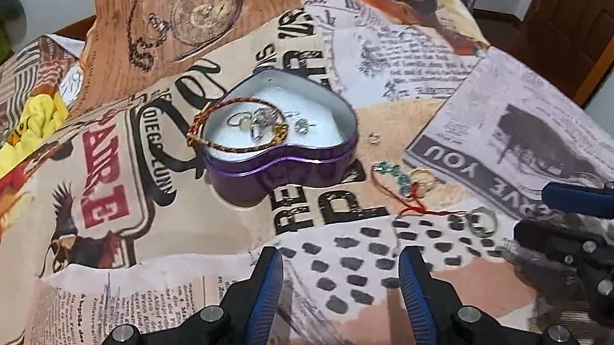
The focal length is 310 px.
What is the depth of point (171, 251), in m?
0.171
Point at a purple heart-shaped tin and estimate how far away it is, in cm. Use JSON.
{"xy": [280, 149], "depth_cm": 17.8}
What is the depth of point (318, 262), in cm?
16.3
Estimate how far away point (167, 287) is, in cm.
15.0
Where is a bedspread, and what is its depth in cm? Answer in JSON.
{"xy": [141, 298], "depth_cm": 14.2}
